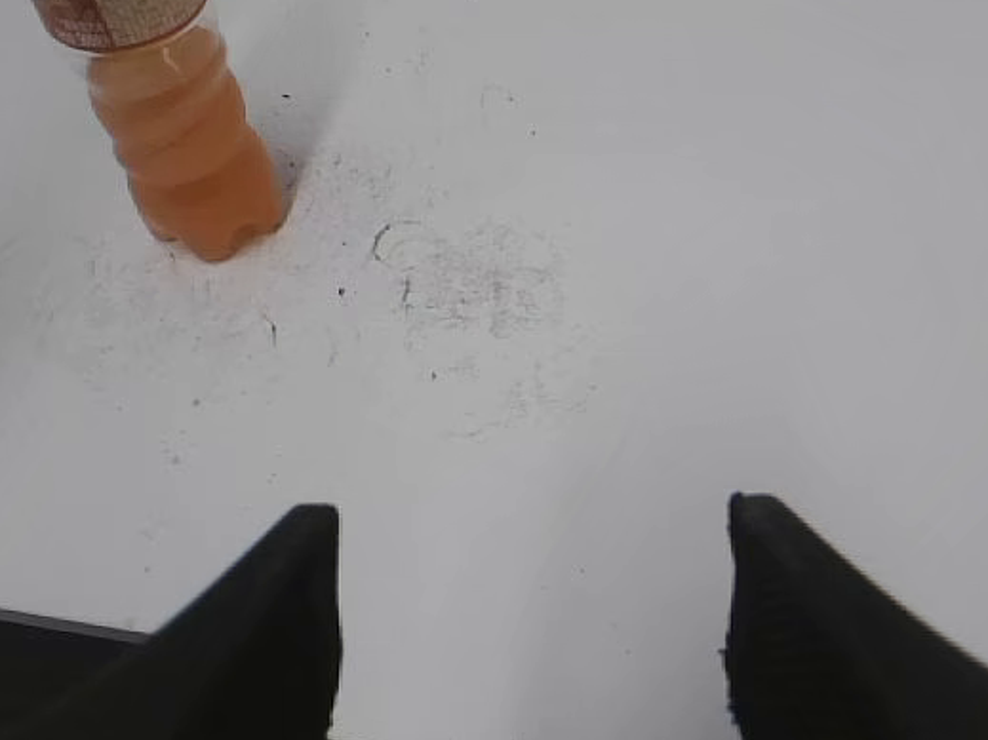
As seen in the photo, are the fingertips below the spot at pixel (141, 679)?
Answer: No.
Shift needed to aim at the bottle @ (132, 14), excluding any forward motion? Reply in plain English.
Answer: 4.9 inches to the left and 2.1 inches up.
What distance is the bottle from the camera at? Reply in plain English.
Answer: 11.9 inches.
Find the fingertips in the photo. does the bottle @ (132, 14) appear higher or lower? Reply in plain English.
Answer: The bottle @ (132, 14) is higher in the photo.
